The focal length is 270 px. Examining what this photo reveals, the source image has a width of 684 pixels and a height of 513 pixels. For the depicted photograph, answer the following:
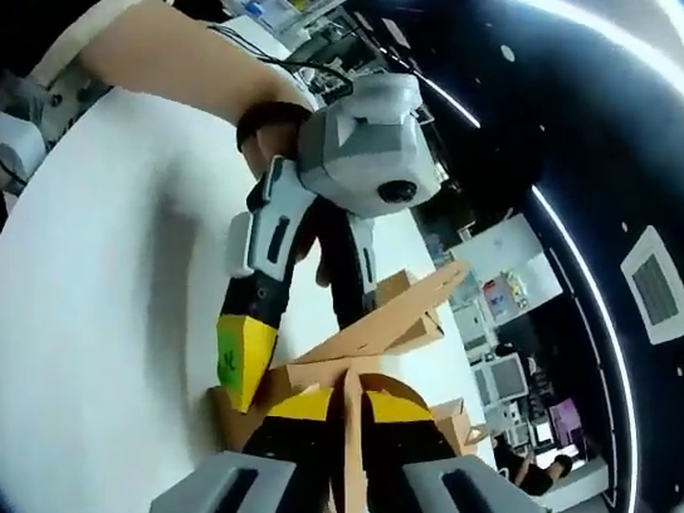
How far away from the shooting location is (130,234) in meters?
0.144

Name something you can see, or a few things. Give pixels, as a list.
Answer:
- table (93, 289)

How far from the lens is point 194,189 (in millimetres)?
217

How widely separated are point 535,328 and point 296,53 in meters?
5.108

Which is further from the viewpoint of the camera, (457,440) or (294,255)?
(457,440)

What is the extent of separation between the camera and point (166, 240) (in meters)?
0.170

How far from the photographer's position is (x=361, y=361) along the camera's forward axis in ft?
0.479

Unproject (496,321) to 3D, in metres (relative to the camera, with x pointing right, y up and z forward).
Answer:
(2.227, -0.923, 3.304)

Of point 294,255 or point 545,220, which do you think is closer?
point 294,255

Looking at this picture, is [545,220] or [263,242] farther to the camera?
[545,220]

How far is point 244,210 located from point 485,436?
39.0 centimetres

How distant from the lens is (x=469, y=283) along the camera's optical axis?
2.994m

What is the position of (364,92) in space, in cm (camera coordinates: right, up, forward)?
(1.1, 8.8, 12.2)

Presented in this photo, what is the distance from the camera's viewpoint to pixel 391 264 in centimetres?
60.1

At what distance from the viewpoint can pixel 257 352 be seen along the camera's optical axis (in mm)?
114

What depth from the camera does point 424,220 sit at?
201.42 inches

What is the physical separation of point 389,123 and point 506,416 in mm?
3160

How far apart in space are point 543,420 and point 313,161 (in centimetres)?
347.3
